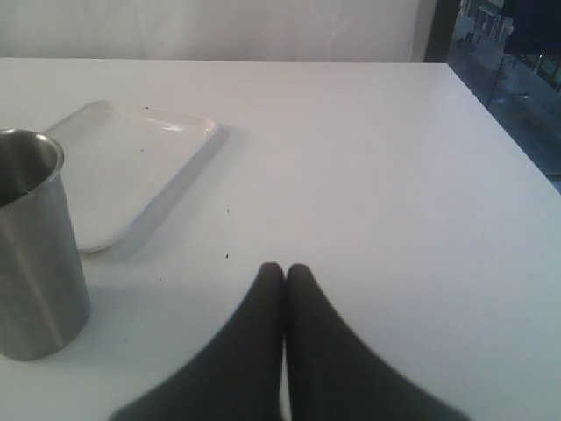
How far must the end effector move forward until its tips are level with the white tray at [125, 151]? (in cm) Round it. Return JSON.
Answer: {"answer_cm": 37}
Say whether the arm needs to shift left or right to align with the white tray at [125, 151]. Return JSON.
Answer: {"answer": "left"}
